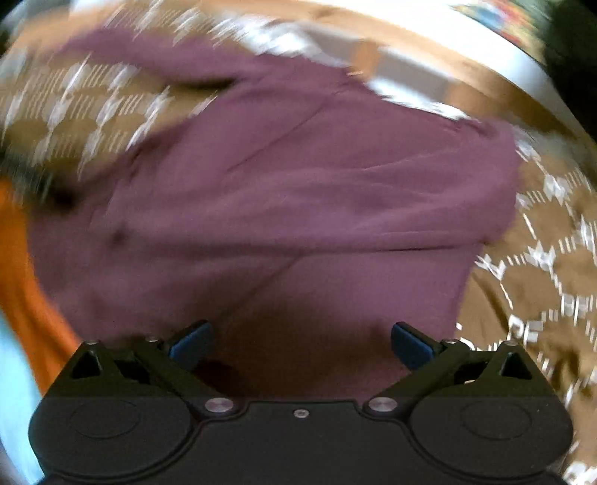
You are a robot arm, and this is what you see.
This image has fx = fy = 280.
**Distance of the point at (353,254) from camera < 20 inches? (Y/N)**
Y

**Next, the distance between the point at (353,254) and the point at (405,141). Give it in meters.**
Approximately 0.17 meters.

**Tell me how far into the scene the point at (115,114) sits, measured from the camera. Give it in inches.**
Its depth is about 11 inches.

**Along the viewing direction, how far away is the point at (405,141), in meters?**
The depth is 0.29 meters.

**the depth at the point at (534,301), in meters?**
It's 0.19 meters away.

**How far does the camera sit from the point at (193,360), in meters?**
0.11 meters.

